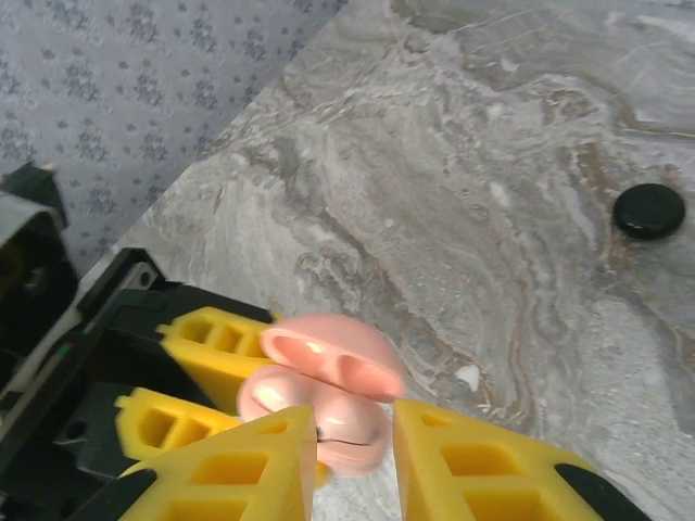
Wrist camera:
Question: Width of the lid @ (331, 347) please. Answer in cm.
Answer: roughly 2.1cm

Question: From the camera, how far is the earbud @ (280, 391) in cm?
Answer: roughly 12.2cm

Question: Tell me the distance from the viewpoint to the black round puck. Answer in cm.
Answer: roughly 33.2cm

Question: Quick question, how long is the lid @ (331, 347) in cm?
Answer: roughly 4.0cm

